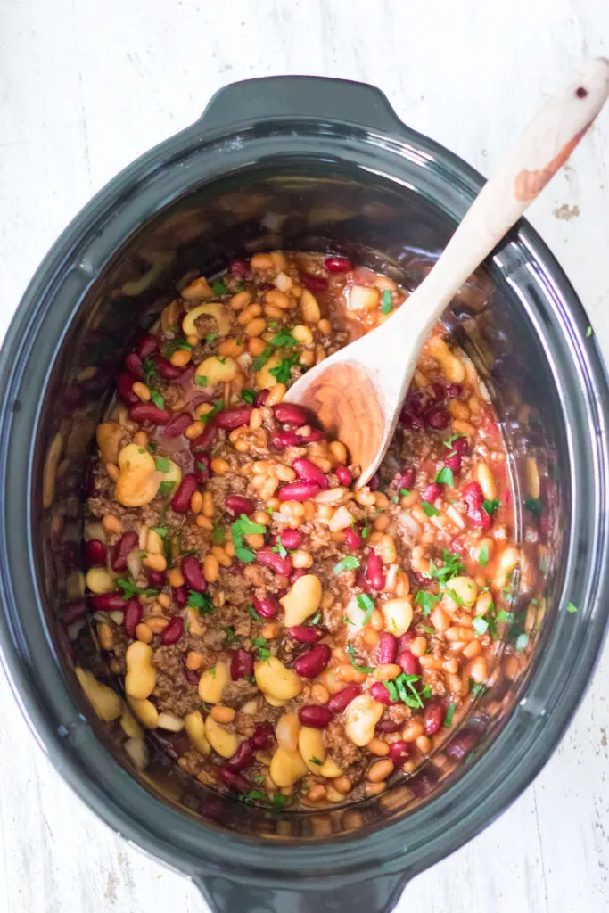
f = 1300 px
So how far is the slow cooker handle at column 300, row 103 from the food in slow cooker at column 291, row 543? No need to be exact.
20cm

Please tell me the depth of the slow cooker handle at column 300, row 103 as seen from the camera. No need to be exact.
55cm

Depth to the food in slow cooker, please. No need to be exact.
61cm

